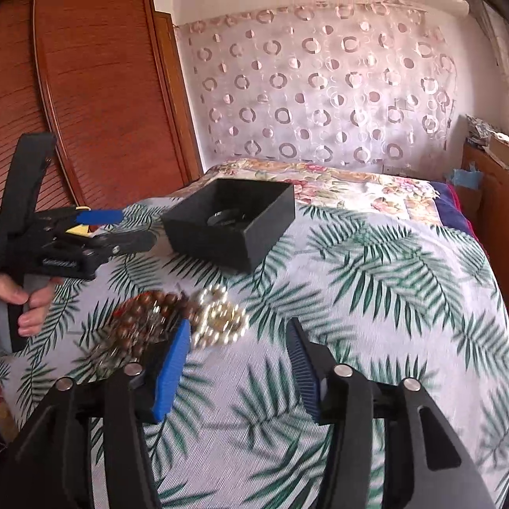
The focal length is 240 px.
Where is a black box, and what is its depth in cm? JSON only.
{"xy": [192, 234], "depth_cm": 27.7}
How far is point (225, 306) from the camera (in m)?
0.224
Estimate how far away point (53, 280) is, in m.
0.171
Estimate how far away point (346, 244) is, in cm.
27.8
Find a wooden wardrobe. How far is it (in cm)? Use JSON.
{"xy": [120, 145], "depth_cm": 94.9}
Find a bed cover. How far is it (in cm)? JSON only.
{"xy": [401, 294], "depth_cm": 20.2}
